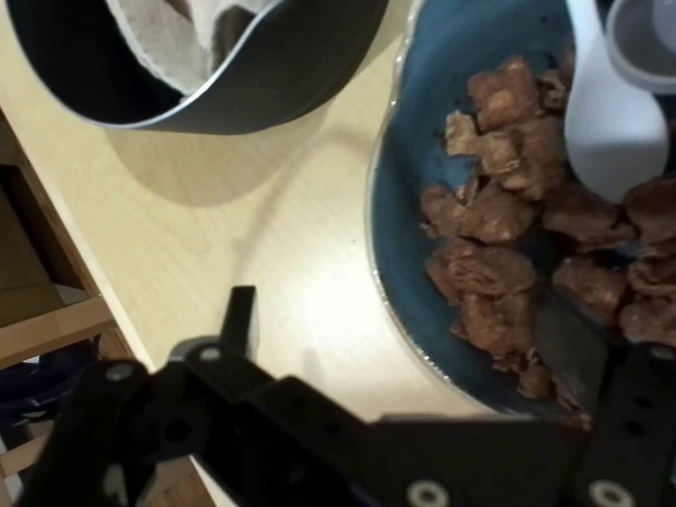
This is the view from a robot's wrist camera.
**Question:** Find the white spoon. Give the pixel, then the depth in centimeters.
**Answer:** (617, 134), 20.8 centimeters

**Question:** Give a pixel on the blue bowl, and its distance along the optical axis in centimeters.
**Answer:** (384, 282), 24.9 centimeters

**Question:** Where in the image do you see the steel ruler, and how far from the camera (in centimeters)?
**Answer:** No steel ruler in view

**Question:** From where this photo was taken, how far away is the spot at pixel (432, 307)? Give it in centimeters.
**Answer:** About 25.3 centimeters

